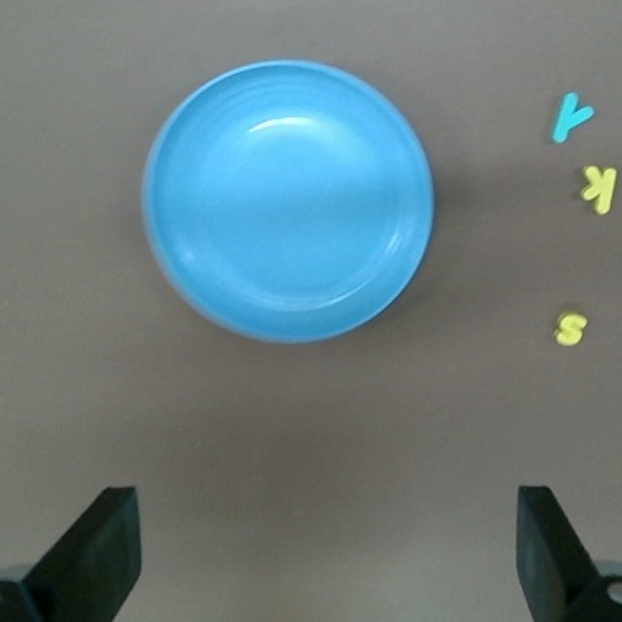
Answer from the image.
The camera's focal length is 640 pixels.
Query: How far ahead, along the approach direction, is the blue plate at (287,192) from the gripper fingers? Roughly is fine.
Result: roughly 12 inches
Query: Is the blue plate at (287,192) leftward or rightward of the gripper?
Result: left
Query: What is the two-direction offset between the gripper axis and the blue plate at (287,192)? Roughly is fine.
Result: 2 inches to the left, then 3 inches up
